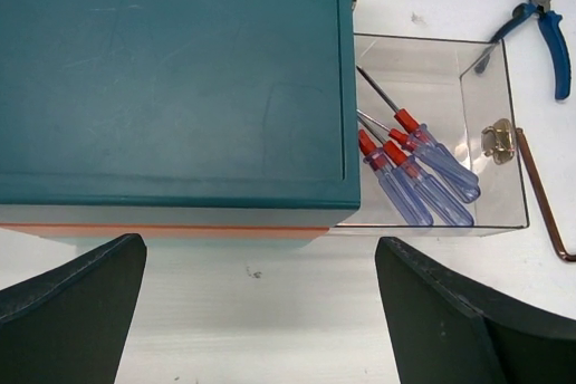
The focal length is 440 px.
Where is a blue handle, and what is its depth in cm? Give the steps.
Pixel: (549, 22)
Endpoints: (548, 13), (564, 98)
Size in pixels = sqrt((564 - 548)^2 + (98 - 13)^2) = 86 px
True size: about 10.6 cm
Depth = focal length * true size / size in pixels = 440 * 10.6 / 86 = 54.2 cm
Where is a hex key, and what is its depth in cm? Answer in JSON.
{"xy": [544, 204], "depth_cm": 47.3}
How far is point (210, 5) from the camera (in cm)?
23.9
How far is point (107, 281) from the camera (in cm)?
11.7
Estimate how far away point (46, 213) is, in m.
0.236
